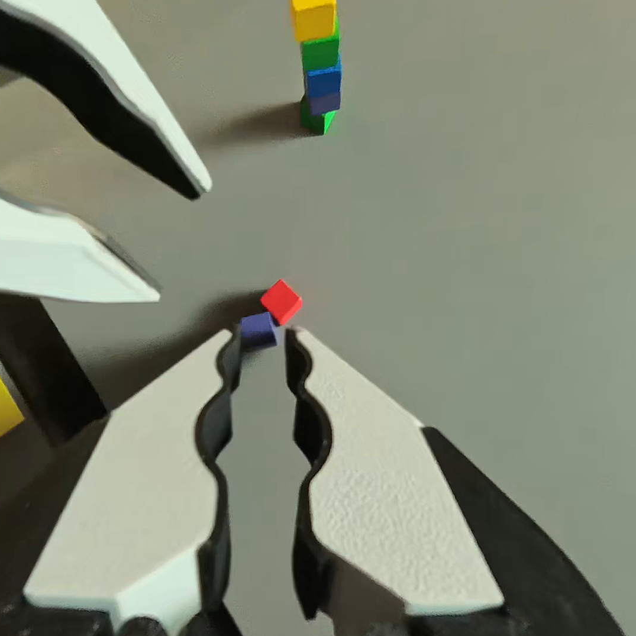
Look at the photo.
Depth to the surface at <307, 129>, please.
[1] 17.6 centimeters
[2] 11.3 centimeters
1
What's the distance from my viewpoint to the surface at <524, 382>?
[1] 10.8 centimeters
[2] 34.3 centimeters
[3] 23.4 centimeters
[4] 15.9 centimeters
4
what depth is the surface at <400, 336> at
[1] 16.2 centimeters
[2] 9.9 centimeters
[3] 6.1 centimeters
1
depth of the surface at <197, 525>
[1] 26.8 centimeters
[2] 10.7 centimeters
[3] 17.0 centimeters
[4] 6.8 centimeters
4
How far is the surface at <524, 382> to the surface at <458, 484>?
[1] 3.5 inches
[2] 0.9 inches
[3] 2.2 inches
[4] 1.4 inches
1
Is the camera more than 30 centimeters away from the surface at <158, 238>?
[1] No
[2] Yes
1
